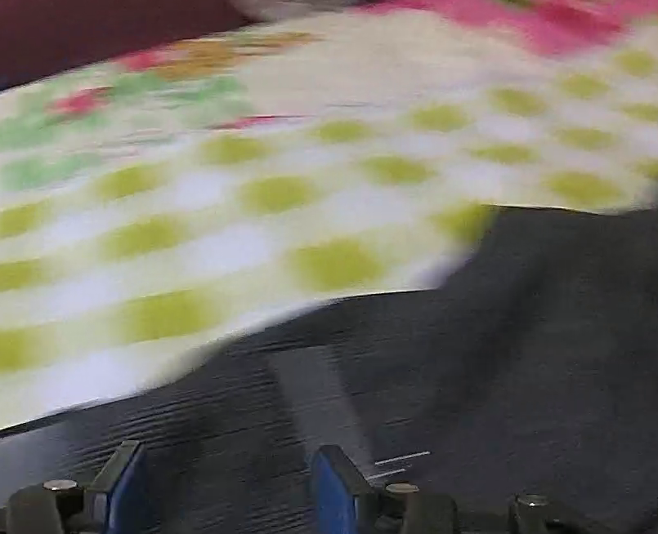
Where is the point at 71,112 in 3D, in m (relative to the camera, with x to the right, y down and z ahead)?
(-0.363, -0.230, 0.802)

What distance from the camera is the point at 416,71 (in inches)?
29.51

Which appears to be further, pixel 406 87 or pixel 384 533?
pixel 406 87

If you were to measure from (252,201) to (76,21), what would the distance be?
5.709 feet

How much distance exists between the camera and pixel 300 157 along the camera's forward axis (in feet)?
1.775

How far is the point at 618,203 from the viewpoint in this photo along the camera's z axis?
0.426 meters

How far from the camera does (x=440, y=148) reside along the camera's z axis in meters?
0.550

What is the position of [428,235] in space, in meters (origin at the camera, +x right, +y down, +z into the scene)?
(0.067, -0.021, 0.405)

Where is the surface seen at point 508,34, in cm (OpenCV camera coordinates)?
(27.1, -34.0, 82.5)

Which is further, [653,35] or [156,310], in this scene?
[653,35]

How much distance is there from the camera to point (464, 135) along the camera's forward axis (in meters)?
0.578

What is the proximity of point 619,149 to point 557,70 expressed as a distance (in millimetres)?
238

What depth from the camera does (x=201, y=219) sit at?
45.6cm

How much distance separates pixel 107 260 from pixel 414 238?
216 millimetres

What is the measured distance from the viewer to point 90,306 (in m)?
0.367

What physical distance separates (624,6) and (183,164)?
685 millimetres

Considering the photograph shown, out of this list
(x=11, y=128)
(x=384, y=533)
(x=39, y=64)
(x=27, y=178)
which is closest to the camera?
(x=384, y=533)

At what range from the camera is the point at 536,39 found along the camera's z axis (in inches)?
31.28

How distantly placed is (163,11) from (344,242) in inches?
71.46

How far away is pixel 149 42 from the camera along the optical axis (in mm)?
1914

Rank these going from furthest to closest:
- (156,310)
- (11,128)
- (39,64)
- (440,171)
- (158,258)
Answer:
(39,64) → (11,128) → (440,171) → (158,258) → (156,310)

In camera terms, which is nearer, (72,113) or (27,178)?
(27,178)
